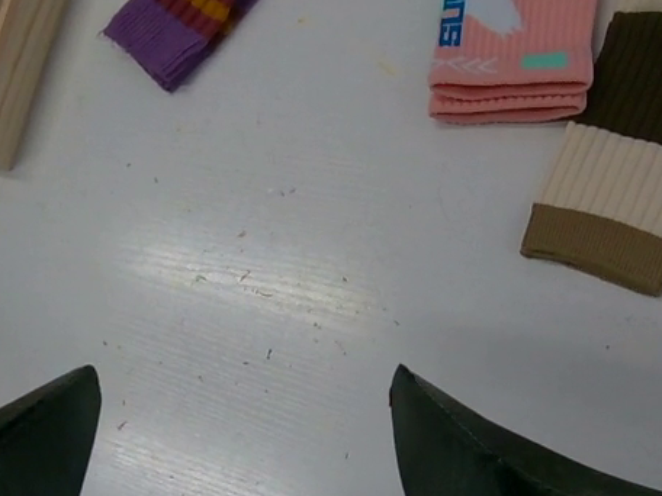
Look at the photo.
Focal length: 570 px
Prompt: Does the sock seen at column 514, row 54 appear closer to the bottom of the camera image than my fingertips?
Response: no

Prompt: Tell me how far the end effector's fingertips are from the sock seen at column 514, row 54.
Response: 10.4 in

